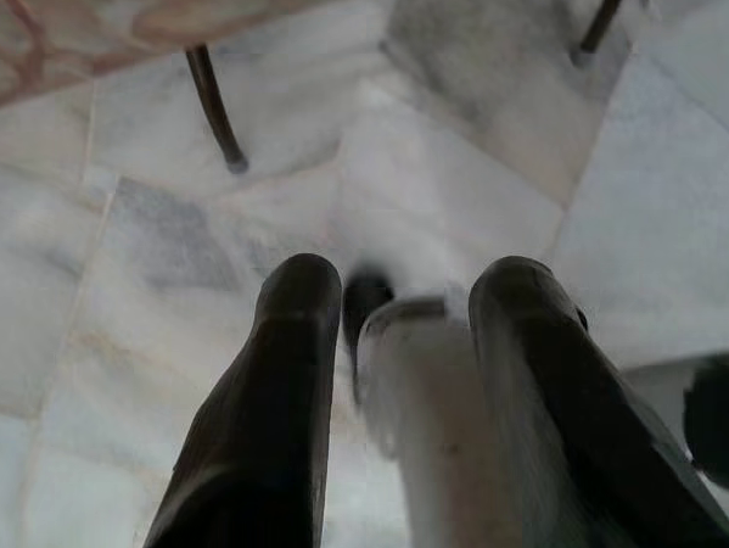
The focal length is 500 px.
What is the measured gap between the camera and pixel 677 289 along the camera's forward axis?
0.691 m

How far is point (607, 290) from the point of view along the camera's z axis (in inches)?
26.97

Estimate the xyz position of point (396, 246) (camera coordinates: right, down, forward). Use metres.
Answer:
(0.042, -0.037, 0.661)

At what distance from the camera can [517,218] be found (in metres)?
0.666

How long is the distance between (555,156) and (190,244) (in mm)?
497

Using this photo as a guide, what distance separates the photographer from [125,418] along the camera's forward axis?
0.668 m

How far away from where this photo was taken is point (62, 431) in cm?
66.6

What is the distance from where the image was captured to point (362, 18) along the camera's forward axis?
0.626 meters

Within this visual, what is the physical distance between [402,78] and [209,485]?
2.048 ft

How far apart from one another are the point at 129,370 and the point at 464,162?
1.714ft

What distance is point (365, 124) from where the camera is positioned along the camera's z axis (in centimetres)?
64.1

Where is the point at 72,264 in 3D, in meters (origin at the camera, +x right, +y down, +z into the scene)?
(-0.376, -0.012, 0.639)

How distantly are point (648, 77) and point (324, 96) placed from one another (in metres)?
0.436

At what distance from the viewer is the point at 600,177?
2.186 ft

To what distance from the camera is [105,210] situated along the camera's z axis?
2.078 feet

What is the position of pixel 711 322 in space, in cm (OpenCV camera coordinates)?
(49.6, 6.9, 70.0)

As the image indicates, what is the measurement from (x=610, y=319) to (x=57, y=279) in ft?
2.440

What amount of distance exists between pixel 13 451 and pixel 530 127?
0.811 meters
